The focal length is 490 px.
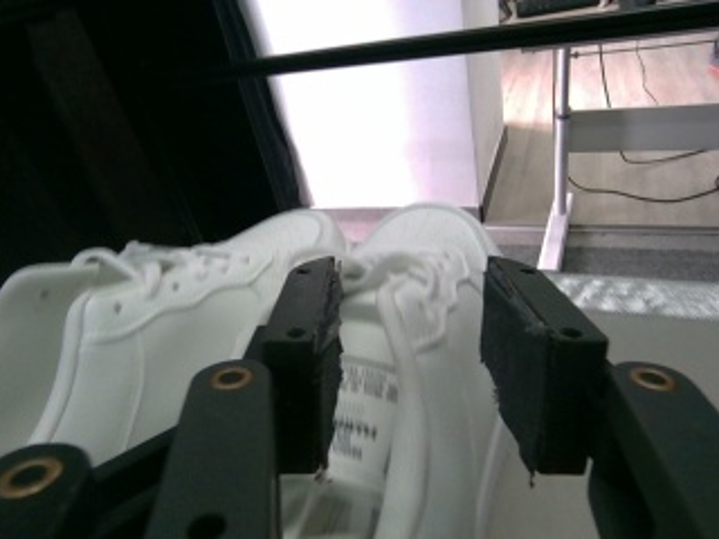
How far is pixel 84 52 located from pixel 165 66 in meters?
0.212

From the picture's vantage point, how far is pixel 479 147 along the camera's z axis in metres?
1.753

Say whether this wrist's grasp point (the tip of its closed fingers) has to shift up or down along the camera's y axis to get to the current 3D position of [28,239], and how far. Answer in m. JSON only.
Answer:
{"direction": "up", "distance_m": 0.083}

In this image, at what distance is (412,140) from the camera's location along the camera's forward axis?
1.717 meters

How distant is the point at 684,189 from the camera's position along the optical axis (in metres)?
1.744

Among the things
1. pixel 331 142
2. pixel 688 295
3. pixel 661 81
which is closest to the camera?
pixel 688 295

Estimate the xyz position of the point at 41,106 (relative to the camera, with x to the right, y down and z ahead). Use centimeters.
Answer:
(-81.7, -41.9, 126.4)

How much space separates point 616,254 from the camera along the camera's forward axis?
5.096 ft

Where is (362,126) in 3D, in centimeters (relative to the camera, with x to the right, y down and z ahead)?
(1.3, -50.9, 174.0)

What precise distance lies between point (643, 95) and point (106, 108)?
2.137 m

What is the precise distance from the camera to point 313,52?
1.101m

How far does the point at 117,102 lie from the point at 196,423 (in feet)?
5.321

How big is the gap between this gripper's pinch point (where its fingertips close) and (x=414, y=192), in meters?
1.778

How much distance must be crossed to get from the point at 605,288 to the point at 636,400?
244 mm

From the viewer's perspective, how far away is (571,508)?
0.193 meters

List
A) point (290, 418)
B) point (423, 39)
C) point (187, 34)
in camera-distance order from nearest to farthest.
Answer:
point (290, 418) → point (423, 39) → point (187, 34)

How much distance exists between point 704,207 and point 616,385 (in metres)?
1.961

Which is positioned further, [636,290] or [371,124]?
[371,124]

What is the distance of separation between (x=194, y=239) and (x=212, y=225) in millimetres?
97

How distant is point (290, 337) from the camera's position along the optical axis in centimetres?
7.6

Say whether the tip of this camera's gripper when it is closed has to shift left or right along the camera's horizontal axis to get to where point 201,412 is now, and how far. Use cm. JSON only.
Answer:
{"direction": "left", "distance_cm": 3.2}

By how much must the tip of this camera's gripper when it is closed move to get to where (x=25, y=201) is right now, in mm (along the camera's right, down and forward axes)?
(-852, -179, 1128)

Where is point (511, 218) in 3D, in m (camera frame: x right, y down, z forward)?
(0.567, -0.189, 1.813)

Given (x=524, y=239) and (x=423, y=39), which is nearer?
(x=423, y=39)

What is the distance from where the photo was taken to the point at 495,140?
203.9cm

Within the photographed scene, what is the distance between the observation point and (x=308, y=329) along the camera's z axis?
7.7 centimetres

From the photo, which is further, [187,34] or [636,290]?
[187,34]
